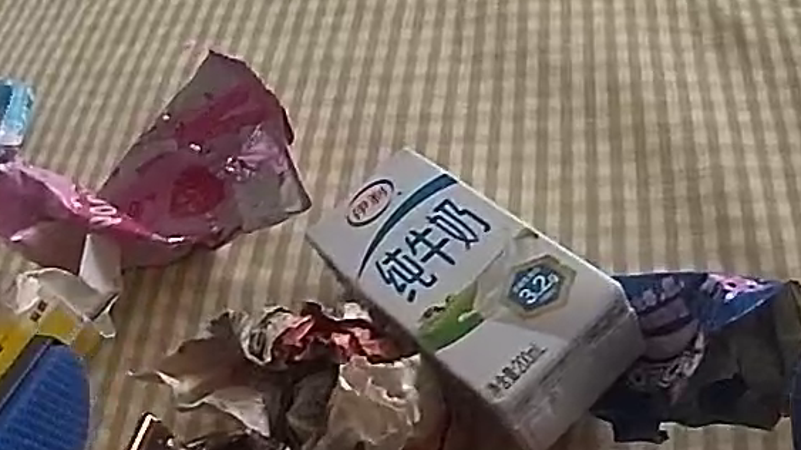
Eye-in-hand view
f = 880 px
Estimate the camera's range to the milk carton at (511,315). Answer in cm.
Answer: 25.4 cm
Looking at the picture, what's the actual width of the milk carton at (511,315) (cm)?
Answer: 5.1 cm
